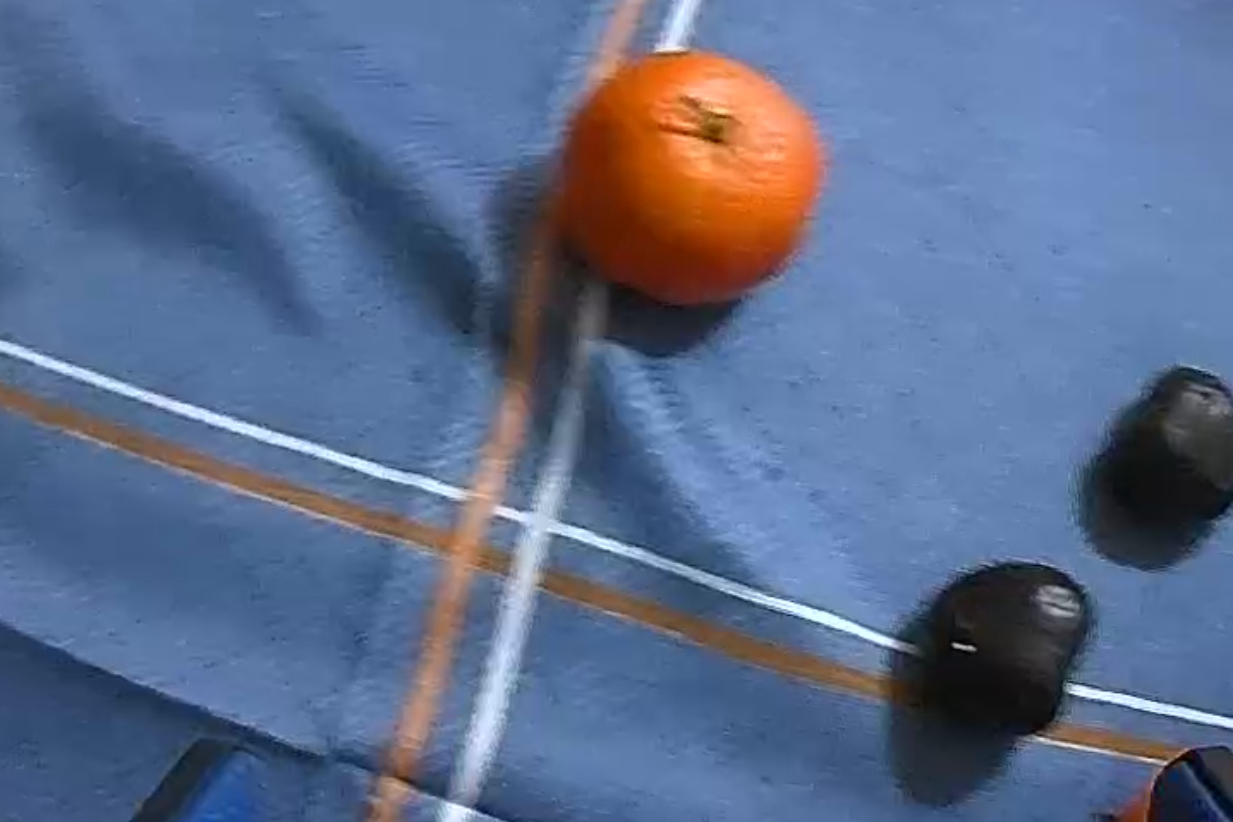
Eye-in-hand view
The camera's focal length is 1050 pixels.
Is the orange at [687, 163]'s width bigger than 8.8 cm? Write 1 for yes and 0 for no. 0
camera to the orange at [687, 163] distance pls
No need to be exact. 0.15 m
